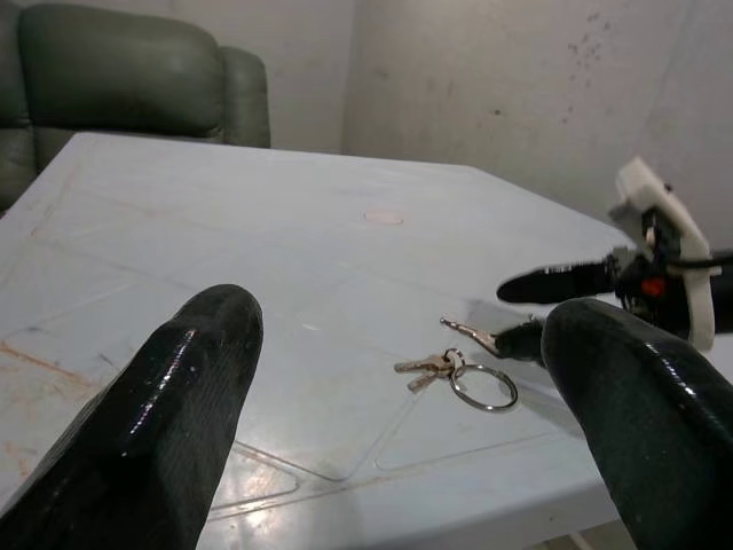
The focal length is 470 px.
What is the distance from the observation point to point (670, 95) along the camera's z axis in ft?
2.456

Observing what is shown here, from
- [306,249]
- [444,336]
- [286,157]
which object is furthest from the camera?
[286,157]

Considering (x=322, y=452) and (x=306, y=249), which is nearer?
(x=322, y=452)

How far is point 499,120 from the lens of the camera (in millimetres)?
995

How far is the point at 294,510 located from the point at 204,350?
5.85 inches

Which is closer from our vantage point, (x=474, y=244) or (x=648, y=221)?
(x=648, y=221)

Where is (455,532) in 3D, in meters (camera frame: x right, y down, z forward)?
(0.037, 0.113, 0.199)

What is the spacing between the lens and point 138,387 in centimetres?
6.2

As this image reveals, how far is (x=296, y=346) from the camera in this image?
29.3 cm

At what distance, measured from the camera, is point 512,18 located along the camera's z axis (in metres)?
0.948

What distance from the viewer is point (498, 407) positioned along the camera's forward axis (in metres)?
0.270

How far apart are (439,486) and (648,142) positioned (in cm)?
78.0

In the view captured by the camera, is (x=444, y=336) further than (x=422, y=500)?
Yes

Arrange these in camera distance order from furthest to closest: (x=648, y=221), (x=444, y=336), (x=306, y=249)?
(x=306, y=249)
(x=444, y=336)
(x=648, y=221)

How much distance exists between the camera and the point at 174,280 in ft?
1.140

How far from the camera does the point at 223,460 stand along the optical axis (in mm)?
80

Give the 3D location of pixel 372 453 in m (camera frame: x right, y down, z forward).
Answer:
(0.002, 0.088, 0.225)

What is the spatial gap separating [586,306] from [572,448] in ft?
0.625

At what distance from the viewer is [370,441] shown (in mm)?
232

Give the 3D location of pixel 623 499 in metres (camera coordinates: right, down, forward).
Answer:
(0.042, 0.038, 0.076)

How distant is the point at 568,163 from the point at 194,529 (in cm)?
93.1

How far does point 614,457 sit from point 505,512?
154mm

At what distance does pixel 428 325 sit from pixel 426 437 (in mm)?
111
